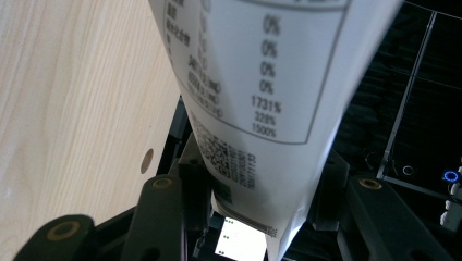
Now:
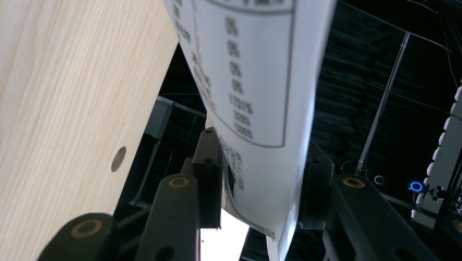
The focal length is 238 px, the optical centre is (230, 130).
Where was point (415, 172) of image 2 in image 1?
[449, 161]
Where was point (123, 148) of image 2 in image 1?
[151, 150]
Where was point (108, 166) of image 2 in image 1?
[138, 169]
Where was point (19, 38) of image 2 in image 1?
[58, 52]
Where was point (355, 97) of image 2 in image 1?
[378, 85]
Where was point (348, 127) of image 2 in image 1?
[371, 117]
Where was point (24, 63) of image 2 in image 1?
[63, 75]
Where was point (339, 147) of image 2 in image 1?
[363, 138]
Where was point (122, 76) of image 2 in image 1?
[148, 80]
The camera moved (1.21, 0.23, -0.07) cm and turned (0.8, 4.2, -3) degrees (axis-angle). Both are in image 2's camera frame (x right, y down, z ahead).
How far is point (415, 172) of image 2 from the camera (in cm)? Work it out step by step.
In image 1: (449, 161)
Lens distortion: small
Corrected for the turn = (449, 161) rotated by (-0.8, -4.2, 3) degrees = (417, 173)
Disparity in x = 417 - 415 = 2 px, too small to triangulate
Depth by eye ~ 225.0 cm
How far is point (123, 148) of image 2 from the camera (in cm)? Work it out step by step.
In image 1: (151, 150)
Lens distortion: small
Corrected for the turn = (151, 150) rotated by (-0.8, -4.2, 3) degrees = (130, 149)
Disparity in x = 130 - 123 = 7 px, too small to triangulate
Depth by eye ~ 42.7 cm
